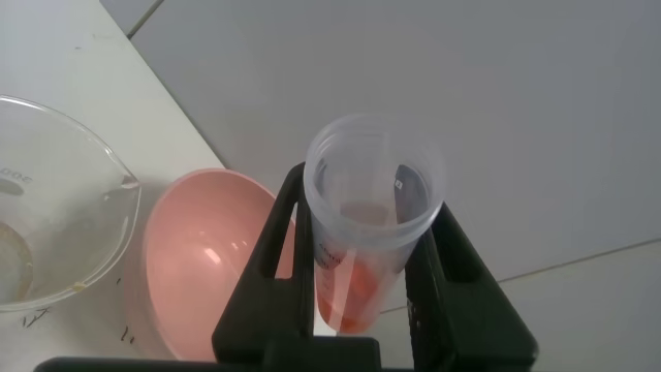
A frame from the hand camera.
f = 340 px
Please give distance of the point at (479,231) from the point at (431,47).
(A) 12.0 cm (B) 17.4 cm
B

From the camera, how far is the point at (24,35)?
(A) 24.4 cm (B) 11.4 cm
A

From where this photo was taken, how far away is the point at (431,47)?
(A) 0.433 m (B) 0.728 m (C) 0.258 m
C

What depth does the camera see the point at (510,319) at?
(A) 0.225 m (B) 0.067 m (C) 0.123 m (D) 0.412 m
B

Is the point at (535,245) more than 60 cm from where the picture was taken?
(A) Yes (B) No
B

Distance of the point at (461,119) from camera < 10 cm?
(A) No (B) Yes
A

